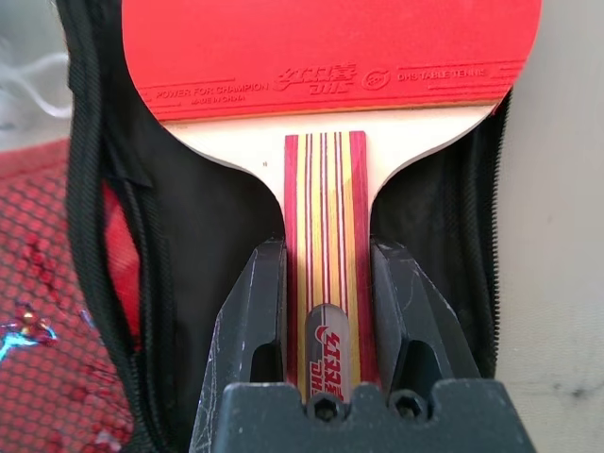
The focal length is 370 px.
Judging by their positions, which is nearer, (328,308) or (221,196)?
(328,308)

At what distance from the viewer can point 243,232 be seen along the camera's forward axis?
0.132 m

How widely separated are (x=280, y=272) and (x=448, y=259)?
2.53 inches

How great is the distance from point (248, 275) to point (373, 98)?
61 mm

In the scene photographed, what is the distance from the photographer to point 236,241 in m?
0.132

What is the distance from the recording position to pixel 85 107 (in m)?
0.139

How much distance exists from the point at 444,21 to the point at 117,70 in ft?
0.393

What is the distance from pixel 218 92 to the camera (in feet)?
0.370

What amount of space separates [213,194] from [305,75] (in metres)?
0.054

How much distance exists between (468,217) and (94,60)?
14.8 cm

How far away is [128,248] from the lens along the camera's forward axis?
0.436 ft

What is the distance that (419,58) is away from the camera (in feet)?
0.345

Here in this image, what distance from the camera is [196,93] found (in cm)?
11.3

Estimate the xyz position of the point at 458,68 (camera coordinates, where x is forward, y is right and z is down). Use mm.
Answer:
(104, 45, -44)

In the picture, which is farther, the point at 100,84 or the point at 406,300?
the point at 100,84

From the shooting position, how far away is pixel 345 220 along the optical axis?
4.00 inches

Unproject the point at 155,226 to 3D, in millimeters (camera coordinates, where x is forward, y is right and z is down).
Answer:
(136, -52, 0)

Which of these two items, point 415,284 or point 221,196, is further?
point 221,196

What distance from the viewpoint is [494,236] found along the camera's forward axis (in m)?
0.123

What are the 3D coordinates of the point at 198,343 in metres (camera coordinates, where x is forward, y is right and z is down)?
(0.129, -0.034, 0.041)
